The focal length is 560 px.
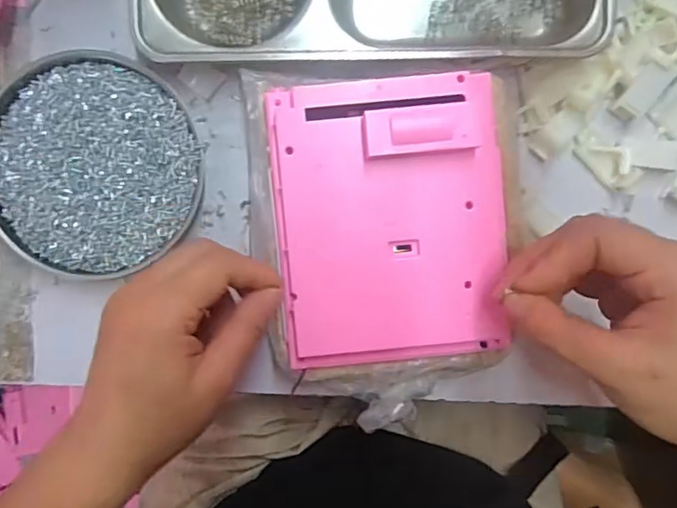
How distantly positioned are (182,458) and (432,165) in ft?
0.96

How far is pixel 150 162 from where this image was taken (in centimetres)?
34.3

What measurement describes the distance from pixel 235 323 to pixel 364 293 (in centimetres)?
7.9

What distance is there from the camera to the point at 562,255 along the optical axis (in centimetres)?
25.7

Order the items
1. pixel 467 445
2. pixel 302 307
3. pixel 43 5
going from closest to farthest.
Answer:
pixel 302 307, pixel 43 5, pixel 467 445

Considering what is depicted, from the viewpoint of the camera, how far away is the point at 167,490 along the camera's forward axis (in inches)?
17.28

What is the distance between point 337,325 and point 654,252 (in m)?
0.16

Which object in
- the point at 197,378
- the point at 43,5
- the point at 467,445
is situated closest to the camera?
the point at 197,378

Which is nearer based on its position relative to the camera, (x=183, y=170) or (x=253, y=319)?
(x=253, y=319)

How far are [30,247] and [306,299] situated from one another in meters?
0.18

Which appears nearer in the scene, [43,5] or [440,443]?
[43,5]

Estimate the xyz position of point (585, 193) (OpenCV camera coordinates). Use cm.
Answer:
(16.4, -4.0, 38.1)

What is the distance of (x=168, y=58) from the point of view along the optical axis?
32.4 cm

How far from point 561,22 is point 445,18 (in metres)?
0.07

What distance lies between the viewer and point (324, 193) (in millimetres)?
310

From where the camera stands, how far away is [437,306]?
321mm

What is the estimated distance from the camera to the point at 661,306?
238 millimetres

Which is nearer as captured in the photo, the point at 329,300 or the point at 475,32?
the point at 329,300

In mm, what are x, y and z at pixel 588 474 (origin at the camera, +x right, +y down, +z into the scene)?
(406, 358, 927)

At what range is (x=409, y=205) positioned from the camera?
0.31 meters

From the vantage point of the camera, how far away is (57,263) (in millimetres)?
346

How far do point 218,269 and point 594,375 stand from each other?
0.18 meters

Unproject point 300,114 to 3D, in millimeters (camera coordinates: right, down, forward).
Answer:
(-21, -77, 308)
